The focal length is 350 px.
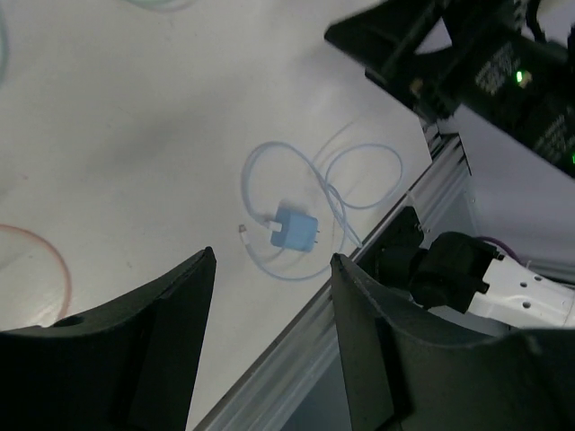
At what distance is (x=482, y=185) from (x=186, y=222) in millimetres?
579

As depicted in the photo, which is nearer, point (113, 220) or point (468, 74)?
point (468, 74)

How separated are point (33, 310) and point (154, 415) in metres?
0.246

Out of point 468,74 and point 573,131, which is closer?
point 573,131

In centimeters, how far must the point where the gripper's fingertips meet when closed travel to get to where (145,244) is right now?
20.6

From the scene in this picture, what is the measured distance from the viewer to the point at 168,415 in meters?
0.095

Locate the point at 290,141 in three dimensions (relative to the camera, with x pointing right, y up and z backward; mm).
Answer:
(5, 88, -405)

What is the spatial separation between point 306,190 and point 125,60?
0.230 m

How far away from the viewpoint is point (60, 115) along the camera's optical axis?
269 mm

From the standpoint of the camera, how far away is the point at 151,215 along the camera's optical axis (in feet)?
1.039

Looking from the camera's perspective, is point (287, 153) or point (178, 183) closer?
point (178, 183)

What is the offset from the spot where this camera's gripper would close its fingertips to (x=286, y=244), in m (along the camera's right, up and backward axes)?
(0.006, -0.012, -0.237)

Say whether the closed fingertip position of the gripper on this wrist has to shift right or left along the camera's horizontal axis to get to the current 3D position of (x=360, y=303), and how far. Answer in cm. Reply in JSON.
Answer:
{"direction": "right", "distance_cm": 2.6}

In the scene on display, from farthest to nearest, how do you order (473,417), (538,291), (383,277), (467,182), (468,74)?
1. (467,182)
2. (383,277)
3. (538,291)
4. (468,74)
5. (473,417)

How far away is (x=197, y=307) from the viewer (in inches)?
4.86

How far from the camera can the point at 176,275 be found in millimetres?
111

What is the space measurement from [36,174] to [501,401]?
313mm

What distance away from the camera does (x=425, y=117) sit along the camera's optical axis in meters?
0.305

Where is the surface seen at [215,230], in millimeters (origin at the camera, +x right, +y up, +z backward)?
(-72, -13, -356)

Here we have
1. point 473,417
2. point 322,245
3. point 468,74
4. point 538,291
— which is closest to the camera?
point 473,417

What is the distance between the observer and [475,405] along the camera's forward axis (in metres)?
0.045

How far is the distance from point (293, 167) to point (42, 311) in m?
0.275

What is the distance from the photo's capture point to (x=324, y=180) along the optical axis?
0.440 metres

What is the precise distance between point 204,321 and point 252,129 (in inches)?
10.70

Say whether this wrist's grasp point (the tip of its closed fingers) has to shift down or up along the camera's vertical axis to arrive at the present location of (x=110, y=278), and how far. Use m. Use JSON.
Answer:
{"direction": "down", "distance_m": 0.035}

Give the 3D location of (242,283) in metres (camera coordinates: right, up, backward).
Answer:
(-0.048, -0.071, -0.380)

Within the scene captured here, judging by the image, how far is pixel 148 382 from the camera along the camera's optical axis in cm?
8.0
